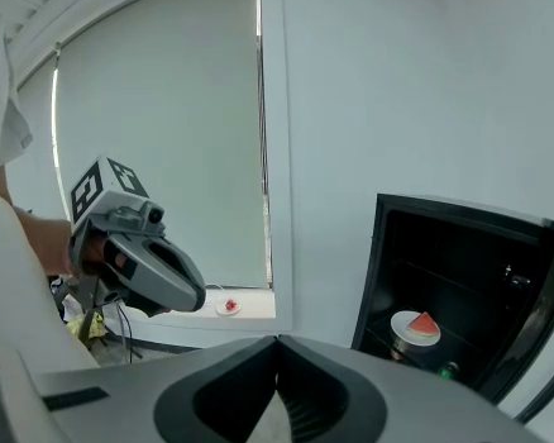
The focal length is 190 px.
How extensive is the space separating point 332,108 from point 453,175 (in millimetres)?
671

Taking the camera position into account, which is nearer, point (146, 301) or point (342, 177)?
point (146, 301)

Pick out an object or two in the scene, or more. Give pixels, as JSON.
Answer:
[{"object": "plate", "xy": [401, 323]}]

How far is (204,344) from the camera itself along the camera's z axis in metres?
1.028

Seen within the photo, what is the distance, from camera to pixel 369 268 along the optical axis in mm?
457

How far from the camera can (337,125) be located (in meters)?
0.748

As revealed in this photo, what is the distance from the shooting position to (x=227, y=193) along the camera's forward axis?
37.57 inches

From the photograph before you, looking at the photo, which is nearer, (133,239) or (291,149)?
(133,239)

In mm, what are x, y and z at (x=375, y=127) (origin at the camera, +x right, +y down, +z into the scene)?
(412, -413, 735)

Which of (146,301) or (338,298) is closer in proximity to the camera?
(146,301)

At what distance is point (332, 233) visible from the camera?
0.838 metres

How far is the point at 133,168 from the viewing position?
0.952 m

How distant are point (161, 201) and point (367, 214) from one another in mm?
1064

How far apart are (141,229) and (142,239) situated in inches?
0.47

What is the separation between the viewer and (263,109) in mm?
801

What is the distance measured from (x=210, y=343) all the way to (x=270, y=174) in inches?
41.59

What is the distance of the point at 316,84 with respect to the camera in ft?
2.361

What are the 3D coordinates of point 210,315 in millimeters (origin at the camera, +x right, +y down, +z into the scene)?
(-384, 528, 974)
